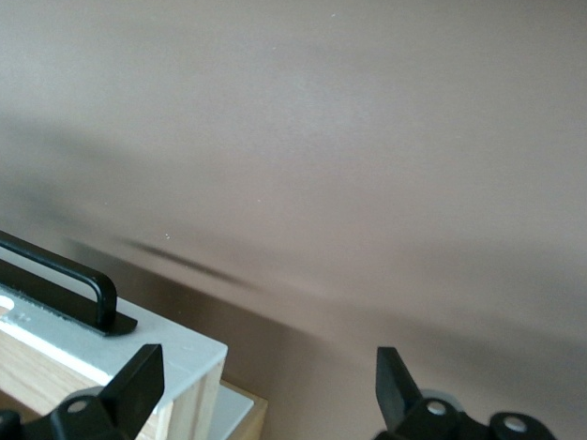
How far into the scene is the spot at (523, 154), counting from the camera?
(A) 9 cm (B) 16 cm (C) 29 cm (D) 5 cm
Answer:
C
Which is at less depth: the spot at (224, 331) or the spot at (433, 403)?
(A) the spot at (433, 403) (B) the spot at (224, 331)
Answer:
A
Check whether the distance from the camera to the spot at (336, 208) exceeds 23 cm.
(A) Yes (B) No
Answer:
A
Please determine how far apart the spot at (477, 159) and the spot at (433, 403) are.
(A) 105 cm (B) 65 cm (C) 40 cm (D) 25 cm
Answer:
D
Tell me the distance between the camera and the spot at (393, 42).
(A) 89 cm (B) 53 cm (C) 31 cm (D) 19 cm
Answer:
C
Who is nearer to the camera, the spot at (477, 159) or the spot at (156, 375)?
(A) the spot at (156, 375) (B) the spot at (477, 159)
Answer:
A
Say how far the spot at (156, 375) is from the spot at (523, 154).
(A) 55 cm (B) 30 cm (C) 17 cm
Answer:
B
